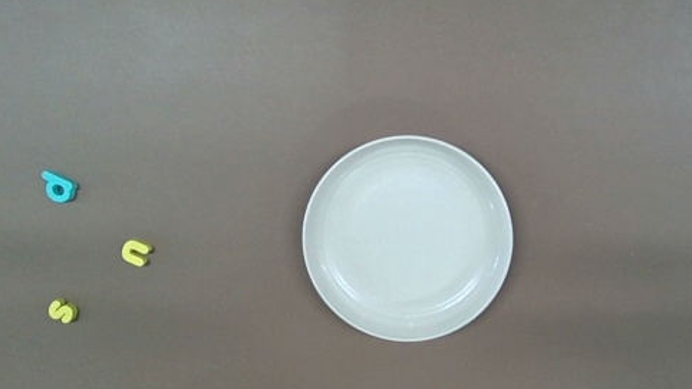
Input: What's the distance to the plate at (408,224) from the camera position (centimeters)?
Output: Roughly 54.0 cm from the viewpoint.
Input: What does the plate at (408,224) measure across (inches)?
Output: Approximately 7.8 in.
